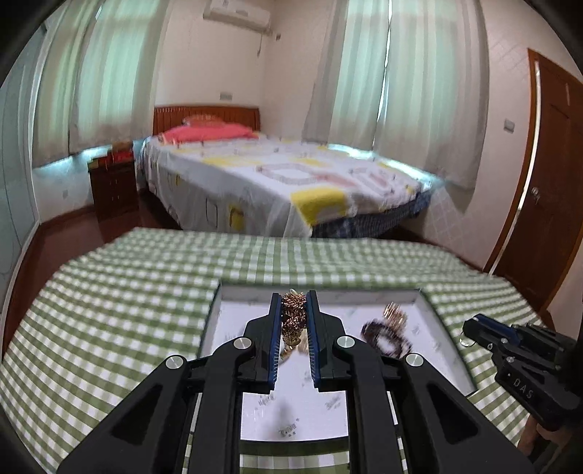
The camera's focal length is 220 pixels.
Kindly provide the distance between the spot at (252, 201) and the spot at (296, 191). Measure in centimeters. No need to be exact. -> 14 cm
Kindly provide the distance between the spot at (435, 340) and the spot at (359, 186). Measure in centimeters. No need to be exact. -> 70 cm
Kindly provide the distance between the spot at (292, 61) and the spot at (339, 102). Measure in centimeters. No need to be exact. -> 100 cm
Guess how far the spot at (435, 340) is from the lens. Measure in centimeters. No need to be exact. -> Its depth is about 27 cm.
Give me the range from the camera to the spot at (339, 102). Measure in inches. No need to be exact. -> Around 66 in.
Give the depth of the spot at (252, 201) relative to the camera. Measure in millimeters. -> It's about 640 mm away.
